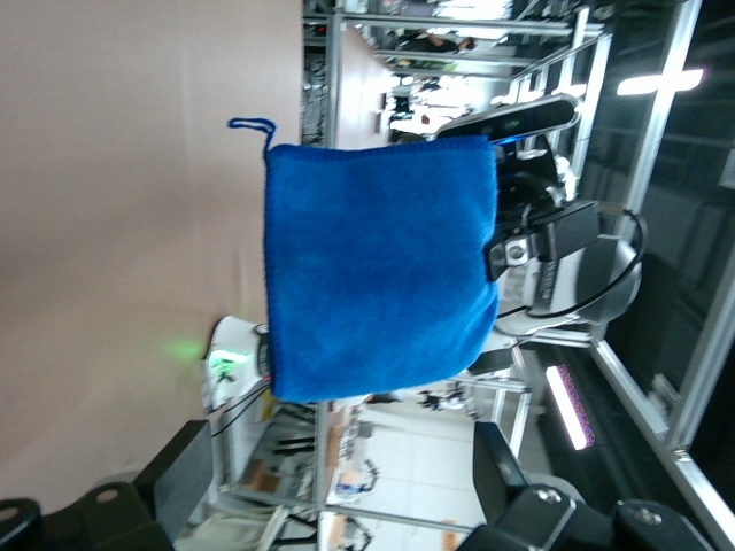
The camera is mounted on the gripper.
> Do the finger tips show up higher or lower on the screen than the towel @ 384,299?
The finger tips are lower in the frame.
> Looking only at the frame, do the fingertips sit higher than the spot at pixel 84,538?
Yes.
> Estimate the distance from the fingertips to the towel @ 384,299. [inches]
About 3.5 inches straight-line.
